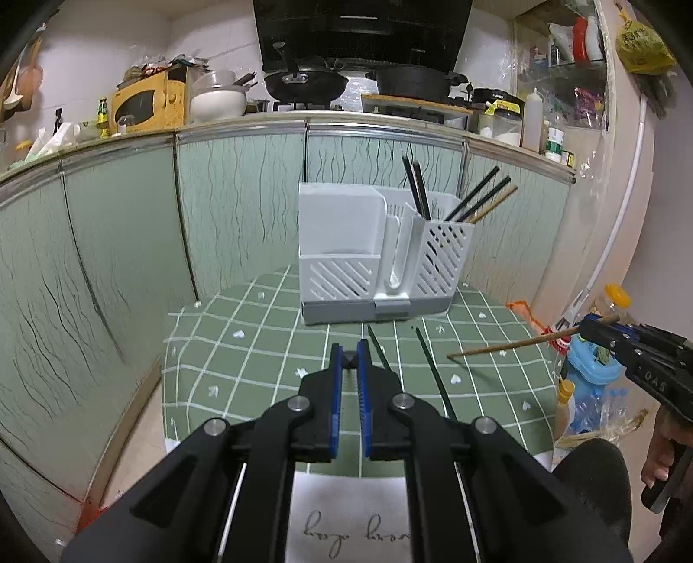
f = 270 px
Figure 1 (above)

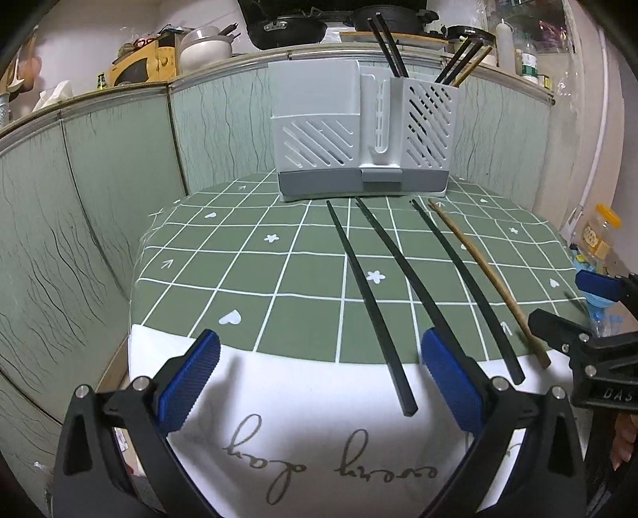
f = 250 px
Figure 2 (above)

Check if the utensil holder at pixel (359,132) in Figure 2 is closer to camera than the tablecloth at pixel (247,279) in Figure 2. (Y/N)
N.
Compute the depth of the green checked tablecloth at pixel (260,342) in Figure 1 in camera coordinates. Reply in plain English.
Measured from the camera, the green checked tablecloth at pixel (260,342) in Figure 1 is 34.0 centimetres away.
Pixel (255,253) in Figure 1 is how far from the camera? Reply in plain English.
The z-distance from the camera to pixel (255,253) in Figure 1 is 84.9 centimetres.
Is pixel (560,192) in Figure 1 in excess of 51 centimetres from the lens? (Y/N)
Y.
